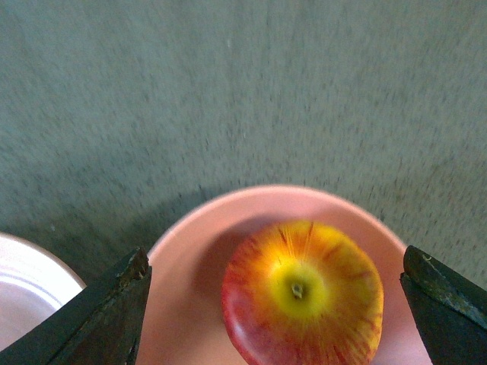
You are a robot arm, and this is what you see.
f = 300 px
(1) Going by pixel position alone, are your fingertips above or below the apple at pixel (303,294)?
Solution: above
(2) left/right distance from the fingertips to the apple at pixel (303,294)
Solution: 1.4 cm right
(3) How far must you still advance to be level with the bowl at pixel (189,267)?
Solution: ~2.9 cm
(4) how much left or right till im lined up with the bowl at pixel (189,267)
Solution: 3.4 cm left
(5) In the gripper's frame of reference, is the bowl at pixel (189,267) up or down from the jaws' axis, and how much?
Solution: 3.7 cm down
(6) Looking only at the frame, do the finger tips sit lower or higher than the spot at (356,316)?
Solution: higher
